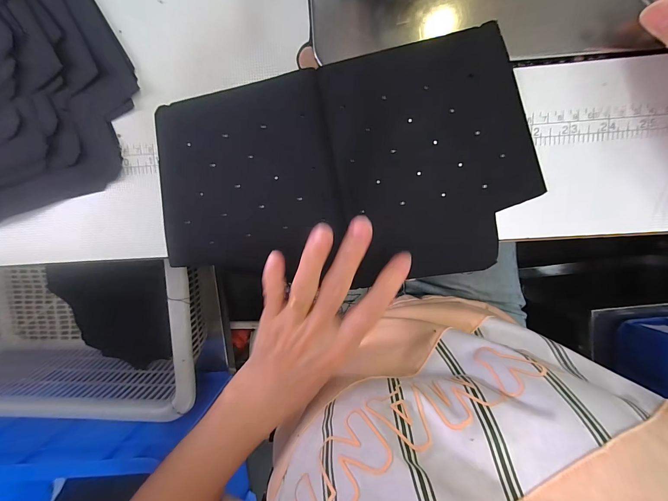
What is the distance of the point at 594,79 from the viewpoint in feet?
0.641

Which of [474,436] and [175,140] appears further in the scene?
[175,140]

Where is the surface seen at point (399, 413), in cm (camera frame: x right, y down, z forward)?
(4.2, 10.5, 18.4)

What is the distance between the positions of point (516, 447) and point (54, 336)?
706 mm

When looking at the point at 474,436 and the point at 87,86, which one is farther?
the point at 87,86

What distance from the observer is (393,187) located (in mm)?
214

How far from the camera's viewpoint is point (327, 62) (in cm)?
20.5

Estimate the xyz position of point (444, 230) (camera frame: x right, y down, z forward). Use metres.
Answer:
(0.084, -0.015, 0.217)

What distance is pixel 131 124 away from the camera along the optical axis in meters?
0.216

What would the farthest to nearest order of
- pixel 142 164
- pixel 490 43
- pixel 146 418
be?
1. pixel 146 418
2. pixel 142 164
3. pixel 490 43

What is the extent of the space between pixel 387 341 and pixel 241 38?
0.925ft

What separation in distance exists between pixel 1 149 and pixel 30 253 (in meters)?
0.079

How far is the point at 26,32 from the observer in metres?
0.206

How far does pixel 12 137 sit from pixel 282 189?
0.664 feet

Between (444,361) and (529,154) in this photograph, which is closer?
(529,154)

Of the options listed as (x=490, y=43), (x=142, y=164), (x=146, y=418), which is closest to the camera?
(x=490, y=43)

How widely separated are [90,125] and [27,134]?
4.5cm

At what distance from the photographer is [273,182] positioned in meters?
0.218

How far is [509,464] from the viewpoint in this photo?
0.519 feet

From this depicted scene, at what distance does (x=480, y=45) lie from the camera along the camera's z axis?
0.195m

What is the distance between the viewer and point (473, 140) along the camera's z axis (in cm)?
20.6

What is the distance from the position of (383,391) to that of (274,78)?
0.239 meters

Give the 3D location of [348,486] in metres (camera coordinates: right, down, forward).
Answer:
(0.008, 0.131, 0.159)
